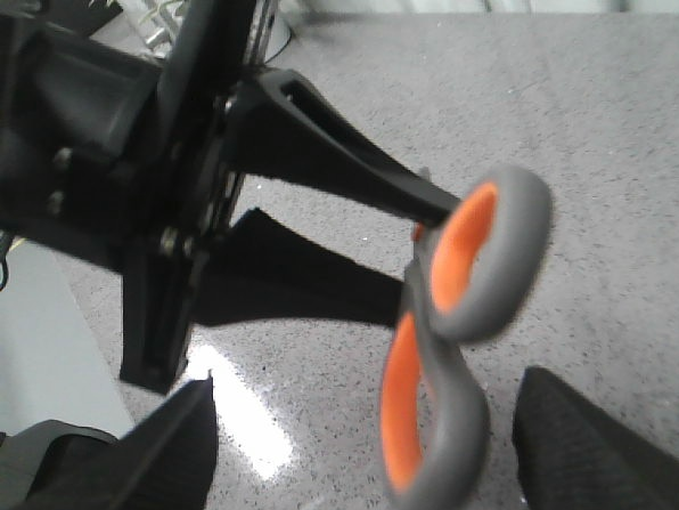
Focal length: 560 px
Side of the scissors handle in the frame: right.
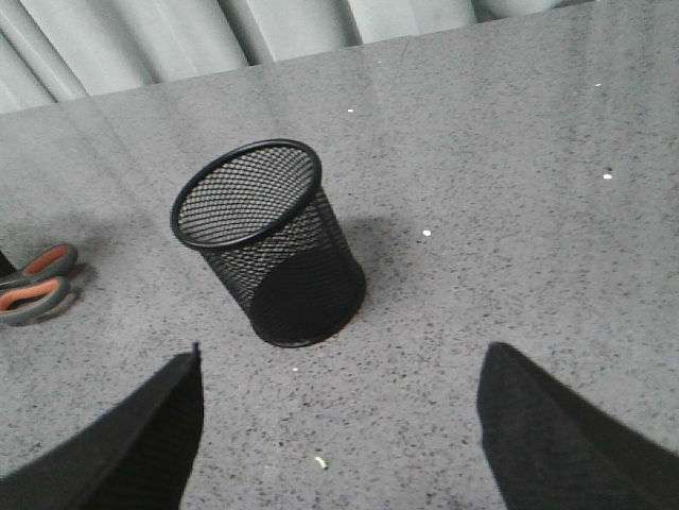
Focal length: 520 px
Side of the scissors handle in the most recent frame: left.
